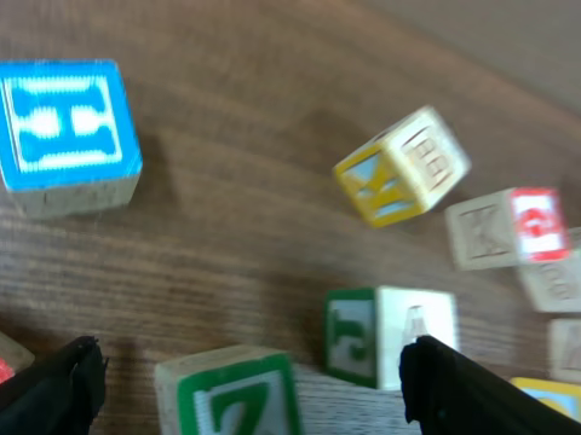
One statement says the blue-edged cube at (58, 109) is right of the image centre; another says it is left. Which should be rejected, the second or the first? The first.
Which direction, left or right, must x grow across the image so that the pale whitish block at (505, 224) gets a larger x than the blue-edged cube at (58, 109)? Right.
Would a hand coming straight in from the left edge of the frame pass the pale whitish block at (505, 224)'s horizontal position before reaching the green-faced cube at (381, 315)'s? No.
Compared with the pale whitish block at (505, 224), does the blue-edged cube at (58, 109) need the focus ring turned more toward minimum focus? Yes.
If the hand sits mid-frame, which side of it, right or left, has less room to spare because of the green-faced cube at (381, 315)? Right.
Which wording, closer to or farther from, turns 'the blue-edged cube at (58, 109) is ___ the lens than the pale whitish block at (505, 224)' into a correct statement? Closer to.
